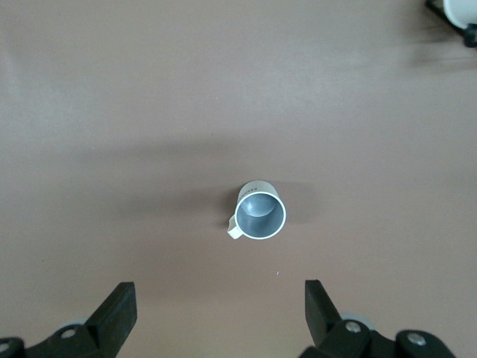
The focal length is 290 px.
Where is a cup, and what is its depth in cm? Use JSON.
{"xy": [258, 218], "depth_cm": 55.8}
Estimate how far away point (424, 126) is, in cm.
51.7
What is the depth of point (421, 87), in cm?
50.1
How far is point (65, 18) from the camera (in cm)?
49.3
